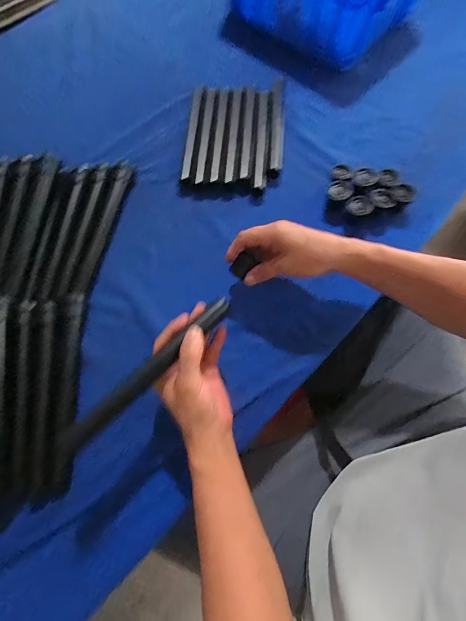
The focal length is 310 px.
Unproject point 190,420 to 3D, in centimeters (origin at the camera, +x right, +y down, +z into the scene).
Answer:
(-4.5, 11.7, 32.6)

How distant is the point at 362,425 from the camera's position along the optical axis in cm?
47.8

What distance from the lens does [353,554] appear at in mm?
305

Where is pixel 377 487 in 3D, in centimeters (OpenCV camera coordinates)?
(16.8, 20.7, 35.8)

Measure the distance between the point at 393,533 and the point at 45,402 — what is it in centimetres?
43.1

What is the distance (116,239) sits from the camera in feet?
1.691

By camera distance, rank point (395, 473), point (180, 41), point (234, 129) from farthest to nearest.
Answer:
1. point (180, 41)
2. point (234, 129)
3. point (395, 473)

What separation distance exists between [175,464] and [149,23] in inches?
35.85

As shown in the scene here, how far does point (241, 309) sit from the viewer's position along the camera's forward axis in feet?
1.509

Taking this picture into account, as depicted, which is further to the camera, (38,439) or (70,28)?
(70,28)

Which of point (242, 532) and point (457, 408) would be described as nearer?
point (242, 532)

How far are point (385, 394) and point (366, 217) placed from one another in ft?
0.929

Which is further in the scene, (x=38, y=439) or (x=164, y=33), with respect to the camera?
(x=164, y=33)

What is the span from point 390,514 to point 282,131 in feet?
1.913

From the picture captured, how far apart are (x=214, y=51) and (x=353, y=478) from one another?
0.800m

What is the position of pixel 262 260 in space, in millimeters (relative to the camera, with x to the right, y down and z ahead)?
(38, -65, 400)

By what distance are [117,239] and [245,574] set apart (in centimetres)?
47.9

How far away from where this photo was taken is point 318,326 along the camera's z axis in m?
0.440

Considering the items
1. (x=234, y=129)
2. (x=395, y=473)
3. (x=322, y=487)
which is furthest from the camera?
(x=234, y=129)

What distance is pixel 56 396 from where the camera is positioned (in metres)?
0.415

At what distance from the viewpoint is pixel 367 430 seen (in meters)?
0.471

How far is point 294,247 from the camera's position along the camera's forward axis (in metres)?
0.373

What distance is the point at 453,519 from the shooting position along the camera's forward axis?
265 mm
